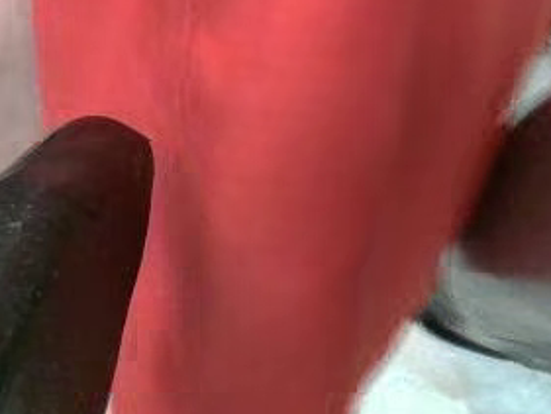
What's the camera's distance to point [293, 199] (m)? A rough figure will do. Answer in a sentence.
Along the camera's viewing axis, point [293, 199] is 0.10 metres out.
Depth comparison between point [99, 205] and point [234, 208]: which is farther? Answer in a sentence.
Seen from the camera, of point [99, 205] and point [234, 208] the further one is point [234, 208].
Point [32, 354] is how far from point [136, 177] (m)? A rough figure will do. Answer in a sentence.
Between point [136, 177] and point [32, 354], the distance is 0.03 metres.
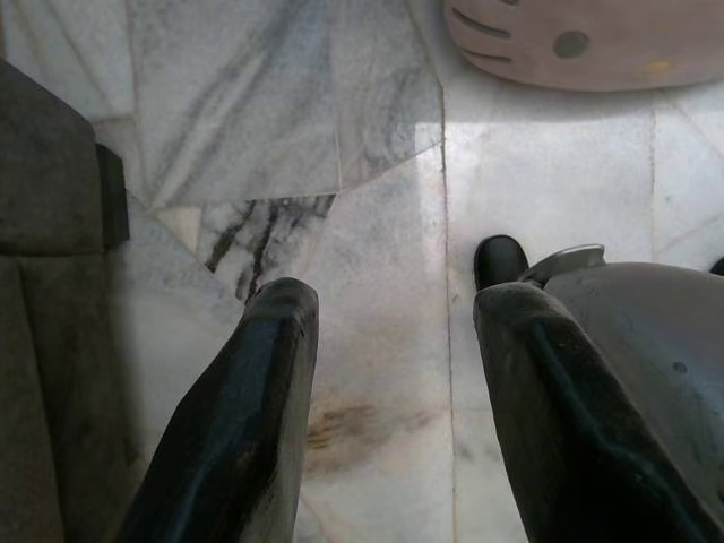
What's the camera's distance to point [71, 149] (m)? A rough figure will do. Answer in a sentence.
Along the camera's viewing axis, point [71, 149] is 0.54 metres out.
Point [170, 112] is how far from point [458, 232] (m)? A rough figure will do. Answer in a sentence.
Between point [458, 232] and point [170, 112], the distance is 0.44 metres.
